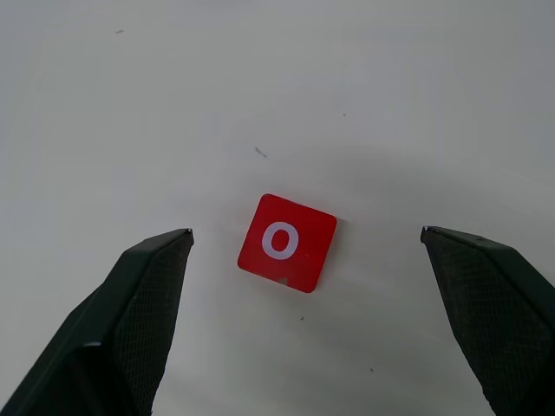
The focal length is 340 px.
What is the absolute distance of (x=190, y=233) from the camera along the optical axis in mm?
105

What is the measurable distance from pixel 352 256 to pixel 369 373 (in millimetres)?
46

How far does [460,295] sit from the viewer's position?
84 mm

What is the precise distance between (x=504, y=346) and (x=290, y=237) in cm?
7.7

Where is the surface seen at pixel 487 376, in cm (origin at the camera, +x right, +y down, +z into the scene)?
(4.6, 3.6, 7.2)

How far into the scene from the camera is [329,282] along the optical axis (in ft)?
0.471

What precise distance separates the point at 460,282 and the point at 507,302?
0.054 feet

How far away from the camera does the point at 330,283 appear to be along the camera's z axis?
0.470 ft

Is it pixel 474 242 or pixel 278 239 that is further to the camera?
pixel 278 239

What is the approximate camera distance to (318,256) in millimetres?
129

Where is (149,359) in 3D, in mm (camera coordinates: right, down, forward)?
(-25, 31, 70)

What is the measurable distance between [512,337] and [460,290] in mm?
19

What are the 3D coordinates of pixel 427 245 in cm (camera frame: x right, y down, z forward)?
(4.7, 1.1, 10.3)

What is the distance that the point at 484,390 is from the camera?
0.243 feet

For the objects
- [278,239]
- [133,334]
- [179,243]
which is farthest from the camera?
[278,239]

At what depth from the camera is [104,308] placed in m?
0.062

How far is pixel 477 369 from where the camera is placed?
2.99 inches

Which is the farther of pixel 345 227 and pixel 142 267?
pixel 345 227

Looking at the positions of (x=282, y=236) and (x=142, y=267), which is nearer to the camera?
(x=142, y=267)

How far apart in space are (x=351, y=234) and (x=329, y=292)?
1.05 inches

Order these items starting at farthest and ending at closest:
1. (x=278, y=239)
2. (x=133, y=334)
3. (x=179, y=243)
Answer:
(x=278, y=239)
(x=179, y=243)
(x=133, y=334)

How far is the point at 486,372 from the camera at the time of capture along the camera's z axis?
0.238 ft

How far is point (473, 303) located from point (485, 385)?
1.7cm
